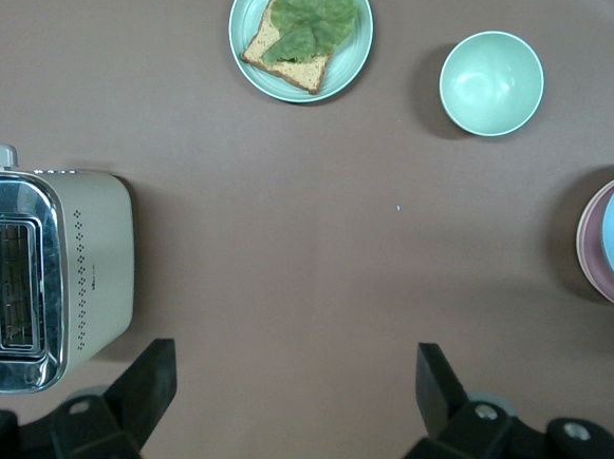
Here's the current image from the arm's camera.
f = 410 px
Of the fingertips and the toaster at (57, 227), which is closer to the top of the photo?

the toaster at (57, 227)

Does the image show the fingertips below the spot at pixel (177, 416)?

nope

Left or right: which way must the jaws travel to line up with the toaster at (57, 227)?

left

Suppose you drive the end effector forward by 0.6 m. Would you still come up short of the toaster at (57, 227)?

nope

